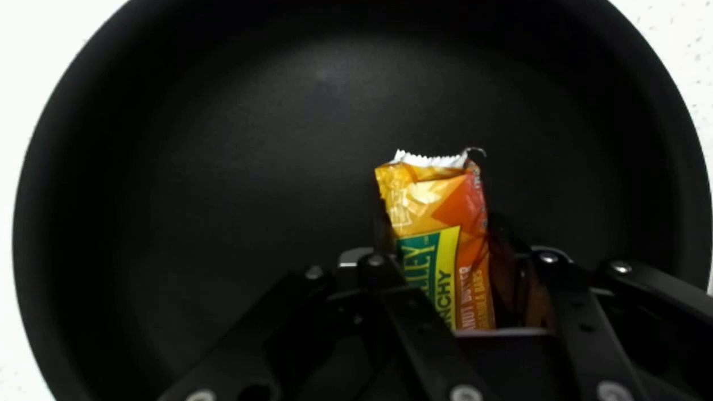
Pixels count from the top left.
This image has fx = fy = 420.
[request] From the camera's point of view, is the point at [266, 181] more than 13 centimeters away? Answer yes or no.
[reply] yes
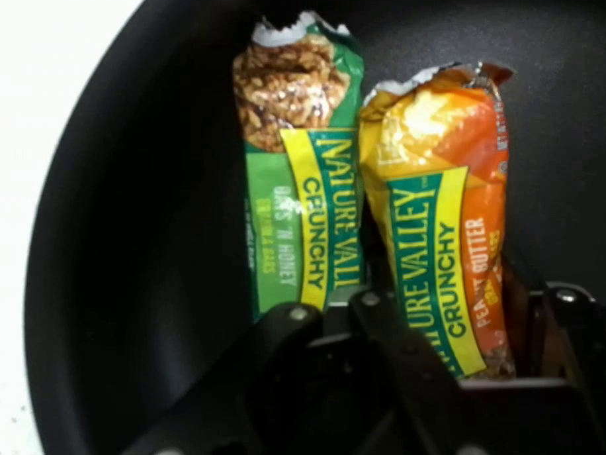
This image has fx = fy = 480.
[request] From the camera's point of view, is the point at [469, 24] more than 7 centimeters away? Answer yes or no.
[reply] yes
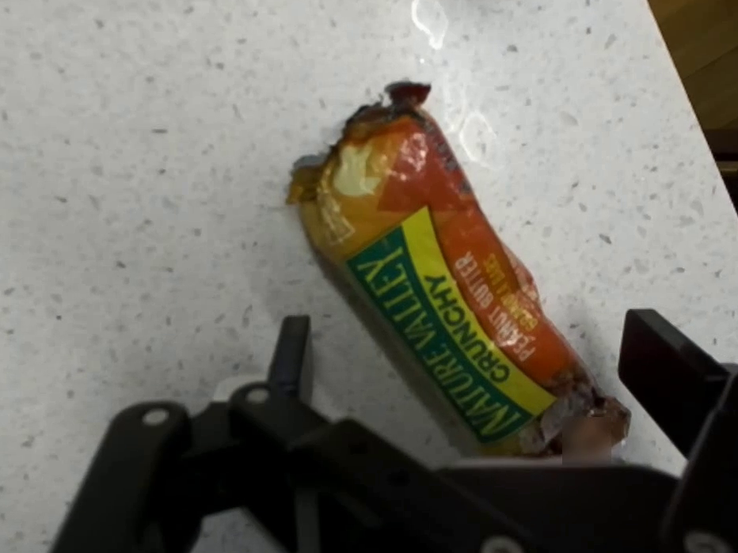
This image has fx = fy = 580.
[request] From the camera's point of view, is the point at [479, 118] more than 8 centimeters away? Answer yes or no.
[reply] yes
